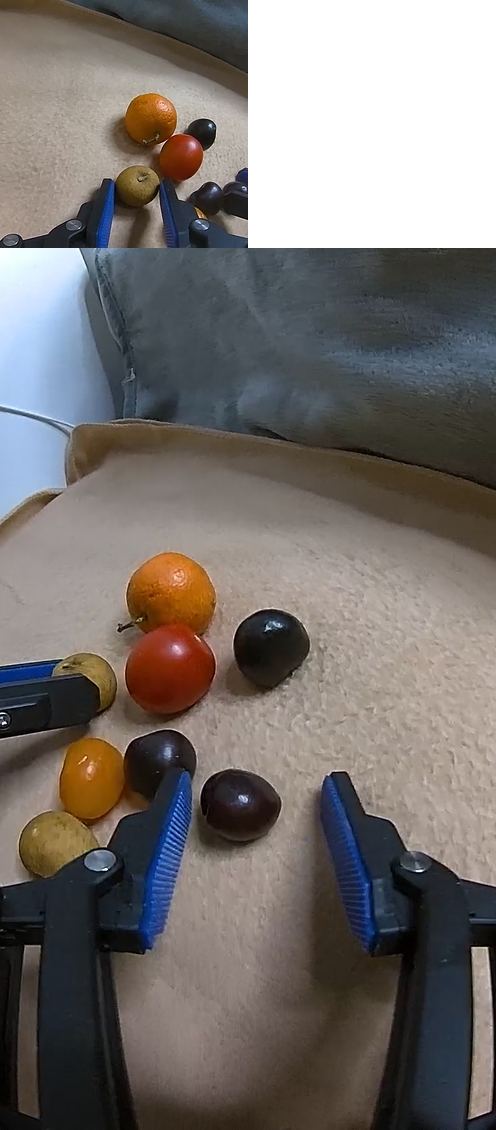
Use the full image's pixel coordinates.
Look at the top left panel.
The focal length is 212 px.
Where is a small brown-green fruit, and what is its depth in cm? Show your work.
Location: (138, 185)
Edges: (137, 165), (137, 207)
Size in pixels = 207 - 165 = 42 px
True size ≈ 2.5 cm
Depth = focal length × true size / size in pixels = 212 × 2.5 / 42 = 12.6 cm
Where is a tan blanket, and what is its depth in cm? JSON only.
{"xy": [4, 126], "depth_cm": 11.6}
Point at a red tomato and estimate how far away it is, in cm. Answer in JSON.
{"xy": [181, 157], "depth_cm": 13.4}
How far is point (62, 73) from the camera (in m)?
0.158
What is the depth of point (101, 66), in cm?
17.9
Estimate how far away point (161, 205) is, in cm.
10.7
